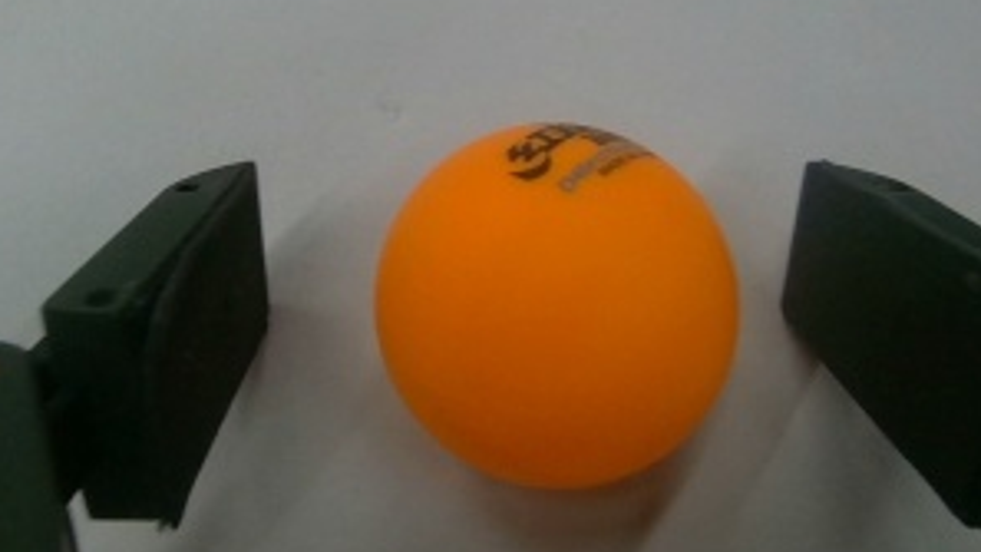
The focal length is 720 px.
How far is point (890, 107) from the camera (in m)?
0.117
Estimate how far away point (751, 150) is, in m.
0.114
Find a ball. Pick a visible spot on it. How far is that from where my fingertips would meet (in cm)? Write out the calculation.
Where the fingertips would meet: pixel (516, 211), depth ≈ 11.2 cm
Ball: pixel (559, 305), depth ≈ 6.6 cm
Ahead = object depth - fingertip depth = 6.6 - 11.2 = -4.6 cm
Right of the fingertips ≈ 0.0 cm
Down from the fingertips ≈ 0.8 cm
Straight-line distance = √(ahead² + right² + down²) = √((-4.6)² + 0.0² + 0.8²) = 4.7 cm
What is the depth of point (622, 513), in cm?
9.0
